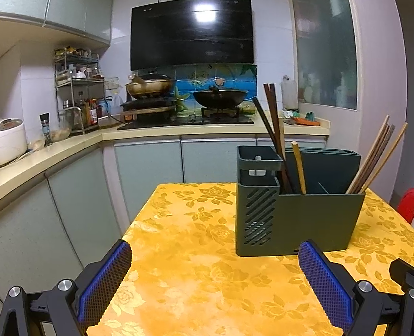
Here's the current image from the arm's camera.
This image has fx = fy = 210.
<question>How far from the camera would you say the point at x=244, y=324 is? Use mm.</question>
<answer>Maybe 192mm.</answer>
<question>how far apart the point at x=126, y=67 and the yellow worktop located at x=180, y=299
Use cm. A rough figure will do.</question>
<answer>That's roughly 161cm.</answer>
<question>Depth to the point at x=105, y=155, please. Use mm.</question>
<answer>1042mm from the camera.</answer>
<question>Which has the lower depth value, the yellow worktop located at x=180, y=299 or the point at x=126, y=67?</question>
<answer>Going with the yellow worktop located at x=180, y=299.</answer>
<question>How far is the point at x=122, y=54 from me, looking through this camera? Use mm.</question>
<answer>Maybe 1357mm.</answer>
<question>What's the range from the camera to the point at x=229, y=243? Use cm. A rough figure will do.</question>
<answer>Maybe 34cm.</answer>
